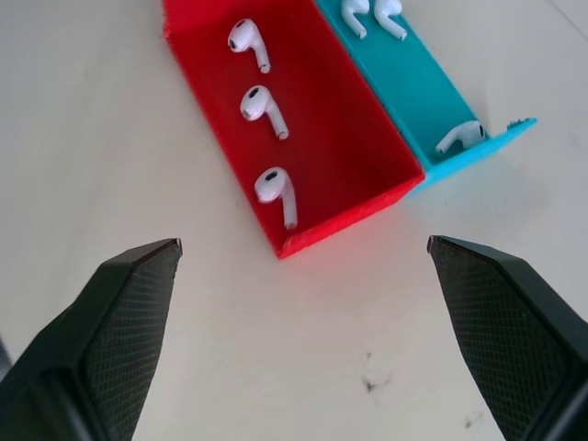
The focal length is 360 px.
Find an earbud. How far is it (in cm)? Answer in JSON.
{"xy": [243, 37], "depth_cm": 27.1}
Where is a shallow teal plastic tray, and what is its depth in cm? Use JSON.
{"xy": [401, 62], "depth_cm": 28.7}
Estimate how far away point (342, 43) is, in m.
0.265
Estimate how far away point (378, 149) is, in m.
0.239
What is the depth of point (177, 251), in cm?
10.4
